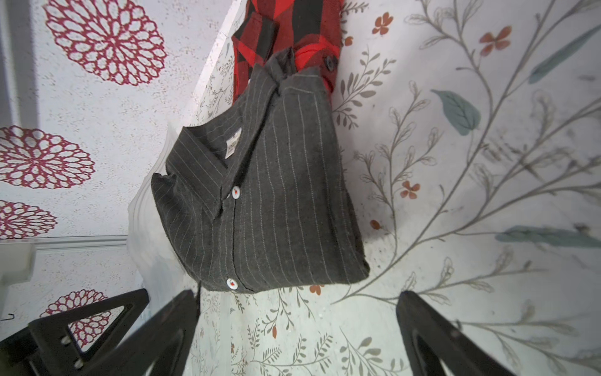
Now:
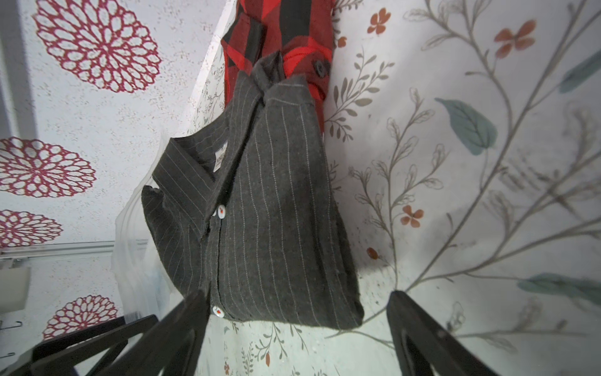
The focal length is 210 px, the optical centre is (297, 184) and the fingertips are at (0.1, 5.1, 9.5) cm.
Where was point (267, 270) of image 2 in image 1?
[283, 237]
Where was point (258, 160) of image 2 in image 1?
[275, 142]
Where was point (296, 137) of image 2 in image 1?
[311, 121]
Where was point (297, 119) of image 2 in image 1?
[311, 105]
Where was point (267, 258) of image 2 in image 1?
[284, 226]
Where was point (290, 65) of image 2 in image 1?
[301, 60]
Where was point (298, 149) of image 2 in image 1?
[313, 132]
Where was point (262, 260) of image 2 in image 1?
[279, 228]
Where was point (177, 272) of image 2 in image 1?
[189, 251]
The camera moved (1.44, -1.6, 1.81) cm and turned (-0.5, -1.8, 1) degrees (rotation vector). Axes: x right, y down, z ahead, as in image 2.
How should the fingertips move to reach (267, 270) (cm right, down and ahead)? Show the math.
In image 1: (283, 237)
Lens distortion: small
With the camera's turn undone = (283, 237) rotated by (0.5, 1.8, -1) degrees = (291, 235)
Shift in y = 235 - 270 = -35 px
Pixels from centre = 235 - 184 = 51 px
Depth = (focal length * move down - pixels from centre * move ahead) / shift = (210 * (-1.6) - 51 * 1.81) / (-35) = (-336 - 92.31) / (-35) = -428.31 / (-35) = 12.2 cm
Right of the camera ~ -1.8 cm
Down from the camera ~ 4.7 cm
From the fingertips = (right, down, depth) - fingertips = (-1.8, 4.7, 12.2) - (0.1, 5.1, 9.5) = (-1.9, -0.4, 2.7) cm
Is that point where the fingertips would close? no
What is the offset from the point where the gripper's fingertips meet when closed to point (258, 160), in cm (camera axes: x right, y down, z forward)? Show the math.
In image 1: (275, 142)
Lens distortion: small
With the camera's turn undone = (275, 142) rotated by (0.5, 1.8, -1) degrees = (281, 141)
Shift in x = 281 - 258 = 23 px
Pixels from centre = 281 - 297 = -16 px
Depth = (focal length * move right - pixels from centre * move ahead) / shift = (210 * 1.44 - (-16) * 1.81) / 23 = (302.4 - (-28.96)) / 23 = 331.36 / 23 = 14.4 cm
Right of the camera = (x - centre x) * depth / focal length = (258 - 297) * 14.4 / 210 = -2.7 cm
Down from the camera = (y - centre y) * depth / focal length = (160 - 184) * 14.4 / 210 = -1.6 cm
From the fingertips = (right, down, depth) - fingertips = (-2.7, -1.6, 14.4) - (0.1, 5.1, 9.5) = (-2.8, -6.7, 4.9) cm
Is that point where the fingertips would close? no
